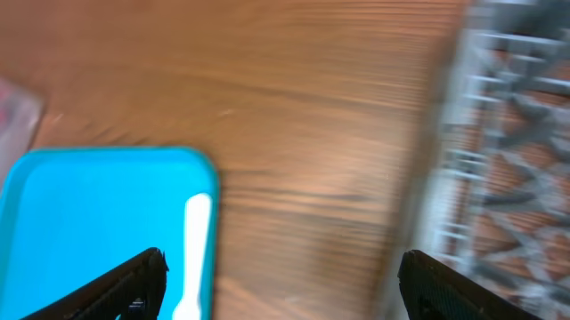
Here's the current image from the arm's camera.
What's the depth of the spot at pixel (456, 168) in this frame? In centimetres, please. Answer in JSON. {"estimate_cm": 26.2}
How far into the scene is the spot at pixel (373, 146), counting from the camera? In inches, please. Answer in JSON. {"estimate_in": 11.3}
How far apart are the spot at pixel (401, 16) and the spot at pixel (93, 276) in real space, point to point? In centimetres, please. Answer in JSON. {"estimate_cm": 45.4}
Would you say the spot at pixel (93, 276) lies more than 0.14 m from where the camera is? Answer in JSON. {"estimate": true}
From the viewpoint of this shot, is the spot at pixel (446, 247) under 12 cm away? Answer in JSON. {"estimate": false}
